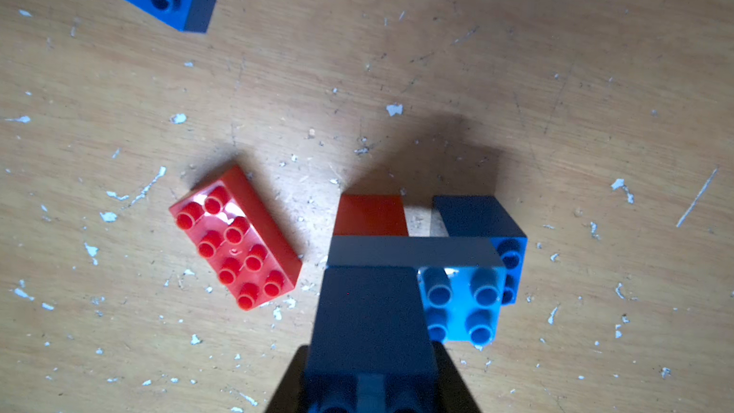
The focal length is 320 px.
In the gripper frame, how far must I translate up or down so I'm aligned with the dark blue leg at (474, 218)? Answer in a sentence. Answer: In end-effector coordinates, the vertical delta from the gripper's pointing axis to the dark blue leg at (474, 218) is 0.9 cm up.
In the gripper frame, how far must I translate up or down so I'm aligned with the dark blue neck brick at (369, 325)? Answer in a sentence. Answer: In end-effector coordinates, the vertical delta from the gripper's pointing axis to the dark blue neck brick at (369, 325) is 2.1 cm up.
In the gripper frame, how far must I translate up or down so I'm aligned with the red leg at (371, 216)? Answer in a sentence. Answer: In end-effector coordinates, the vertical delta from the gripper's pointing axis to the red leg at (371, 216) is 0.9 cm up.
